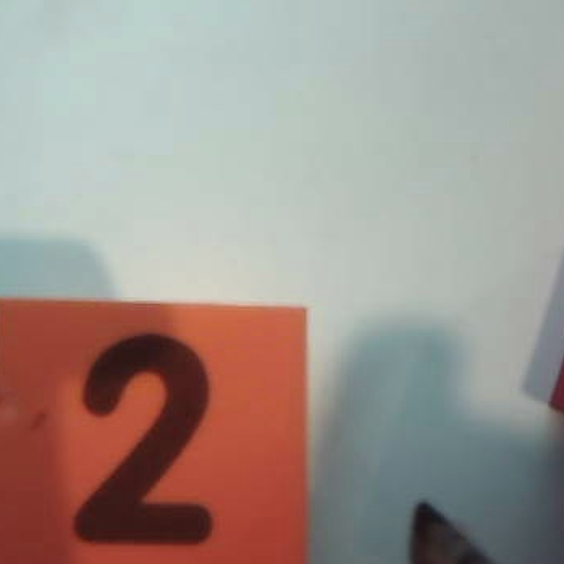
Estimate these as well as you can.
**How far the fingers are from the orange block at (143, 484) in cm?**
1.7cm.

